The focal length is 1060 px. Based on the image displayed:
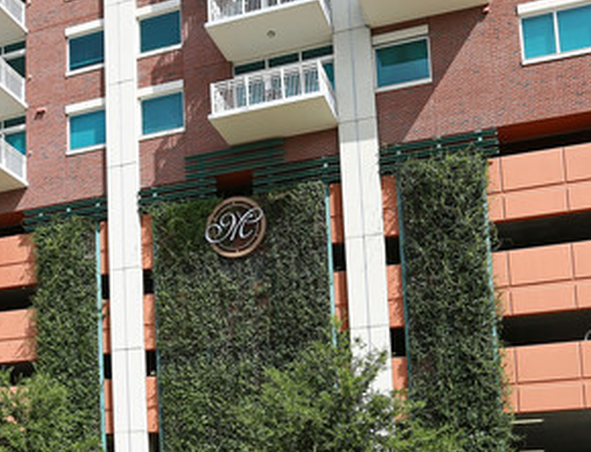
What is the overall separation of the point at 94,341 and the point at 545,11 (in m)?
17.8

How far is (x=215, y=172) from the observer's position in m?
34.1

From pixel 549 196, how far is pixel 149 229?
1312 cm

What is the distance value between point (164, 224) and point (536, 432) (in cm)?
1451

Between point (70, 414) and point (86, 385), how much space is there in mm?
1231

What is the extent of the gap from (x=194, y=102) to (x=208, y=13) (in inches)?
121

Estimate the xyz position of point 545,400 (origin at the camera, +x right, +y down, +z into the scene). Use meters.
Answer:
(6.78, 4.70, 29.17)

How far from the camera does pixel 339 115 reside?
32336mm

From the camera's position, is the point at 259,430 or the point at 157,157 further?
the point at 157,157

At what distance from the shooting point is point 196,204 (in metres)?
34.0

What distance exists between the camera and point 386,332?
3084 cm

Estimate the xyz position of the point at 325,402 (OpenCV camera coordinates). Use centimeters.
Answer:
(73, 434, 2659)

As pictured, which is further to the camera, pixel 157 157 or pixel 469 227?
pixel 157 157

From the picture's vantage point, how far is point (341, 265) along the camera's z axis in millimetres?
32632

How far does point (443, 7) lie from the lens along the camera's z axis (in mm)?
31147

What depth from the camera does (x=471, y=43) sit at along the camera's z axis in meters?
31.1

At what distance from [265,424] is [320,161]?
878cm

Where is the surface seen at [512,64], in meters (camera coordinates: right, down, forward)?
(6.31, -4.71, 30.49)

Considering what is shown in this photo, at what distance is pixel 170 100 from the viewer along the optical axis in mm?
35765

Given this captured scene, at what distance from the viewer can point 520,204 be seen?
30.1m

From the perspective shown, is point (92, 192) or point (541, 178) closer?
point (541, 178)
